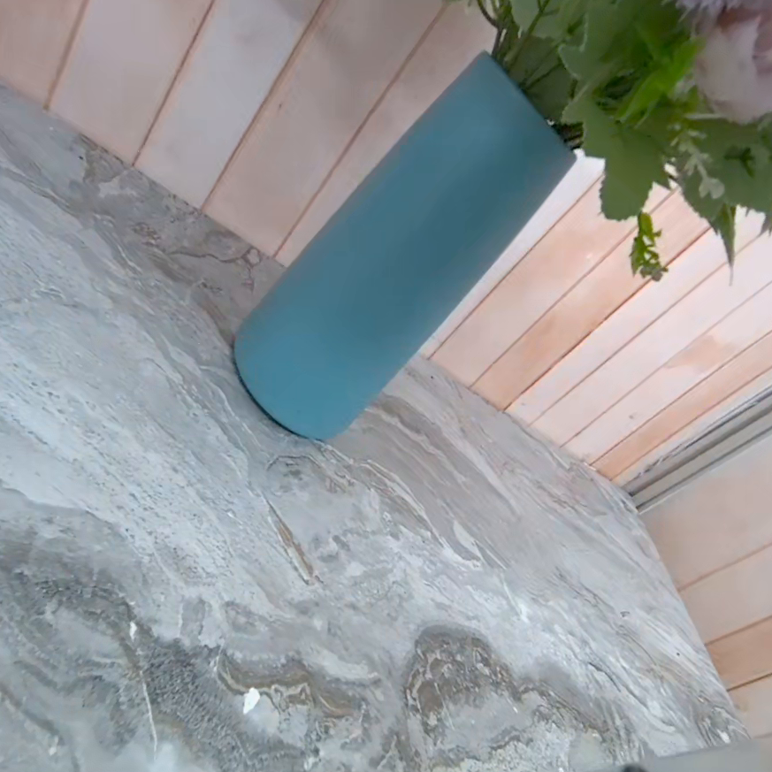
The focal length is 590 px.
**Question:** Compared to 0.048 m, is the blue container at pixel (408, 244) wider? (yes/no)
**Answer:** Yes.

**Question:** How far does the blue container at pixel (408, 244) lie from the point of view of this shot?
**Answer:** Approx. 12.5 in.

